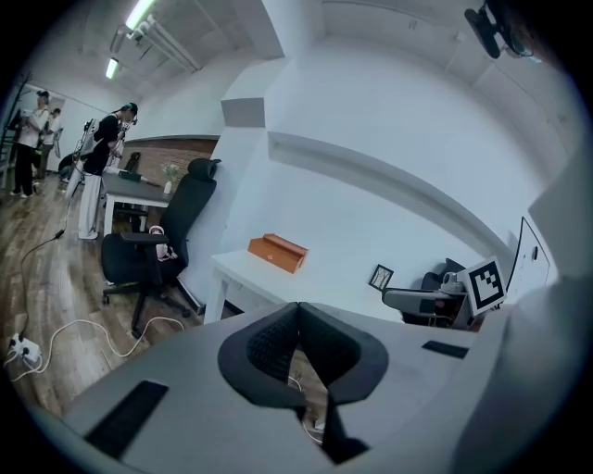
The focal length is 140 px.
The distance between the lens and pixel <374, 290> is 807 mm.
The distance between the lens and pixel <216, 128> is 1043 mm.
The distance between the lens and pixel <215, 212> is 941 mm.
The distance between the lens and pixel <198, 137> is 1188 mm.
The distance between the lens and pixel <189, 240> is 1026 mm.
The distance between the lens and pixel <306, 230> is 974 mm.
